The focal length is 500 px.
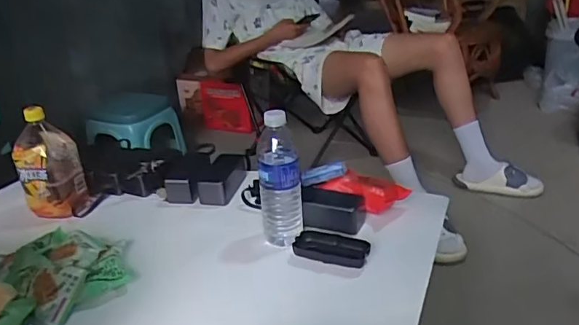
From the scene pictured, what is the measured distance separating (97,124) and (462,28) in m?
1.840

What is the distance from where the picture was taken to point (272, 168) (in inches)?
29.22

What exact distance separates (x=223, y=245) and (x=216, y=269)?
5.4cm

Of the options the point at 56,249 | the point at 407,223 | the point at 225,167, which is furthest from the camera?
the point at 225,167

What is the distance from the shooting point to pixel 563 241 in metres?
1.781

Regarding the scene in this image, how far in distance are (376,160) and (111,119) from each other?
1.215 m

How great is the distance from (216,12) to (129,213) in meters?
1.240

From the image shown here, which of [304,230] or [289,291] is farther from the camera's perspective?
[304,230]

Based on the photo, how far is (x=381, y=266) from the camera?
2.378ft

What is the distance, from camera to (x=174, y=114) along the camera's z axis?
6.878ft

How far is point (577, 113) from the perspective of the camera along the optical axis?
251.6 cm

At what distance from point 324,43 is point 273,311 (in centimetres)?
149.9

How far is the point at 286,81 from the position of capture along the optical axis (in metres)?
2.080

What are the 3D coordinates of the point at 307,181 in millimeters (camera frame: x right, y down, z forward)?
(31, 33, 866)

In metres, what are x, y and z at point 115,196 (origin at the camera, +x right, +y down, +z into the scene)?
(-0.334, 0.065, 0.963)

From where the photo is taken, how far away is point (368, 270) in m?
0.719

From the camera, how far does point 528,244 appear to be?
1779 millimetres

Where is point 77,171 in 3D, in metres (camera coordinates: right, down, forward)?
(-0.388, 0.017, 0.918)

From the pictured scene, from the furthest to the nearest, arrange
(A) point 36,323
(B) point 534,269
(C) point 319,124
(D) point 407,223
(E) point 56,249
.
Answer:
(C) point 319,124
(B) point 534,269
(D) point 407,223
(E) point 56,249
(A) point 36,323

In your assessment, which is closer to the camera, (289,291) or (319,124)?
(289,291)

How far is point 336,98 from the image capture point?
189.5cm

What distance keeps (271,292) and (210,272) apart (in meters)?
0.096

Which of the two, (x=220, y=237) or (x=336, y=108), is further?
(x=336, y=108)
